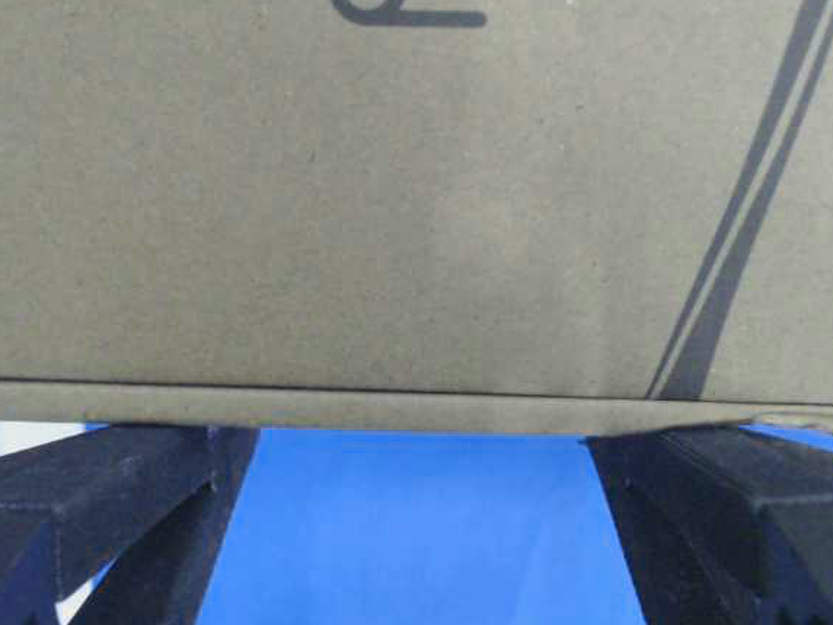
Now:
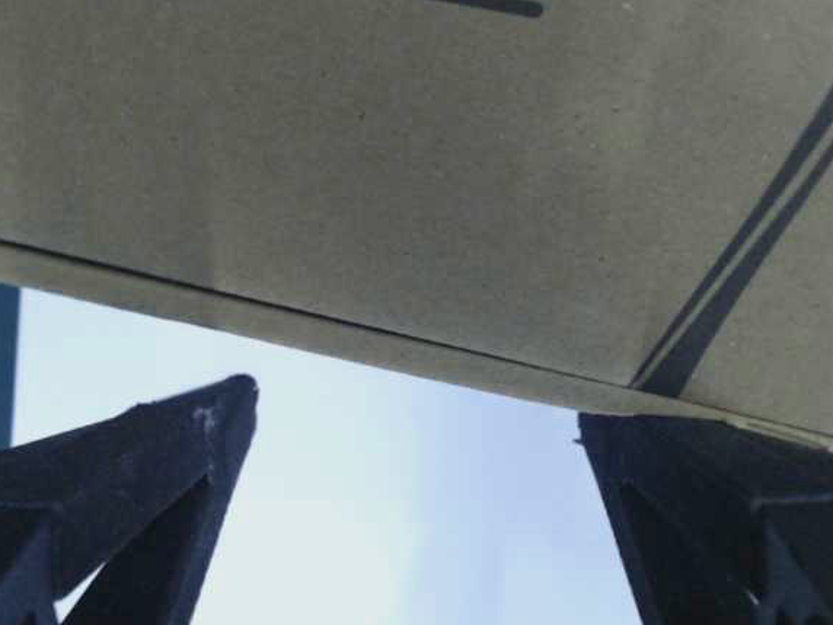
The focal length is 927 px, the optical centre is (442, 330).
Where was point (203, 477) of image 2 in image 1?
on the gripper
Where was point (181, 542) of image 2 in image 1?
on the gripper
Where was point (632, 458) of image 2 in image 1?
on the gripper
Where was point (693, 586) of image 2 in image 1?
on the gripper
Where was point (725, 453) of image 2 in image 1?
on the gripper
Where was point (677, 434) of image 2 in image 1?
on the gripper
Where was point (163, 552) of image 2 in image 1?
on the gripper
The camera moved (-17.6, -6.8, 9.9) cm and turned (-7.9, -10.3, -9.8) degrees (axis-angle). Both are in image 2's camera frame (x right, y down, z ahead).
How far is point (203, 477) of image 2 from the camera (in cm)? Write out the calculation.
Match in image 1: it moves with the camera, so can't triangulate
Depth ≈ 14.1 cm
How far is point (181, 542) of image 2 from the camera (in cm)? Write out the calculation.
Match in image 1: it moves with the camera, so can't triangulate
Depth ≈ 13.6 cm
